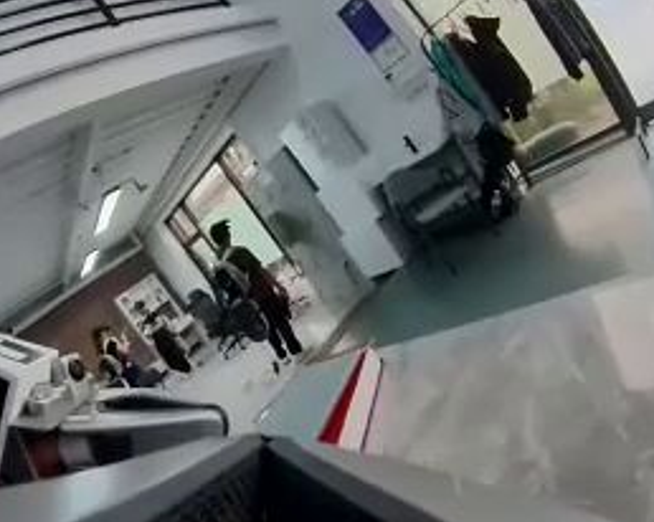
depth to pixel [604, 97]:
2.51m
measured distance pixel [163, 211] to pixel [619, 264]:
5.76m
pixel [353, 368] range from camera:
0.60m
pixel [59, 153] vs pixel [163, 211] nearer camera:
pixel [59, 153]
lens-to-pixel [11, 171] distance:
2.40m
